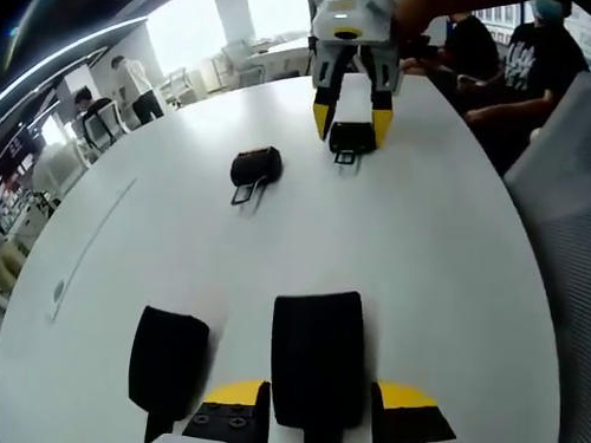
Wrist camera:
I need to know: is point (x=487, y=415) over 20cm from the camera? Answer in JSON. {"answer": false}
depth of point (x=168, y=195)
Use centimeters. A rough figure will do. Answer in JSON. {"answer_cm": 29}
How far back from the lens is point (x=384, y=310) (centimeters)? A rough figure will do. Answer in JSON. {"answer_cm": 14}
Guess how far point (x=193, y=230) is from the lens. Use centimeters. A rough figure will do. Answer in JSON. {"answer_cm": 23}
